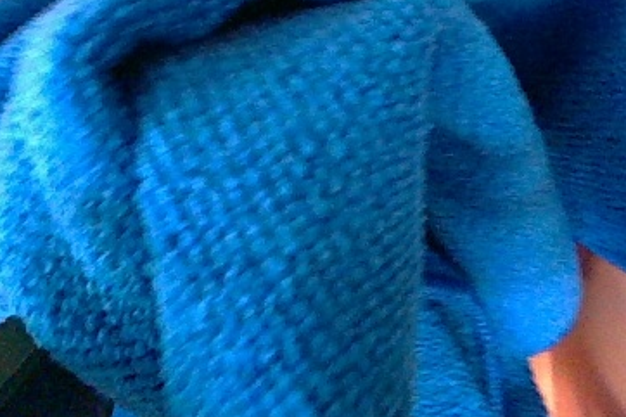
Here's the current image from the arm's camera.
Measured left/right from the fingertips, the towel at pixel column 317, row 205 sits 1.1 cm left.
